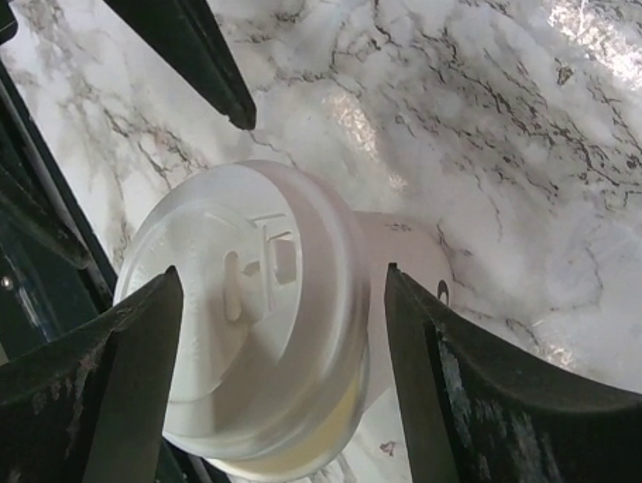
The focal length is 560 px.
Please report the distance between the lens and the point at (7, 456).

Looks like 6.3 centimeters.

Can you tell how far the point at (565, 302) is from the camera?

Depth: 22.2 centimeters.

Quick one: the point at (587, 294) or the point at (267, 315), which is farther out from the camera?

The point at (587, 294) is the more distant one.

